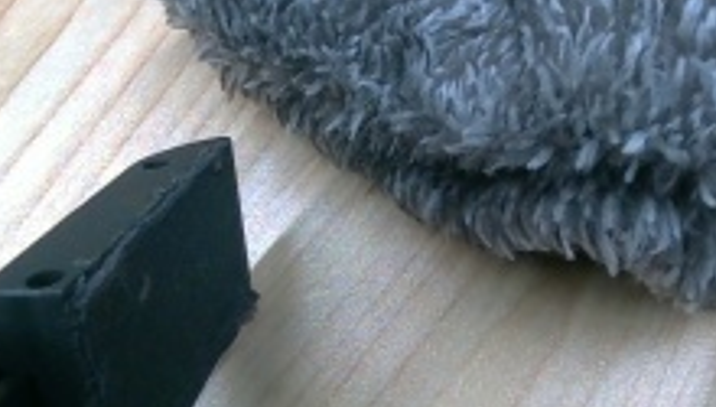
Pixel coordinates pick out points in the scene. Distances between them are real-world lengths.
Euclidean distance pixel (330,330) to pixel (590,320): 38 millimeters
distance between pixel (258,262) and pixel (480,395): 39 millimeters
larger camera distance pixel (258,262) or pixel (538,8): pixel (258,262)
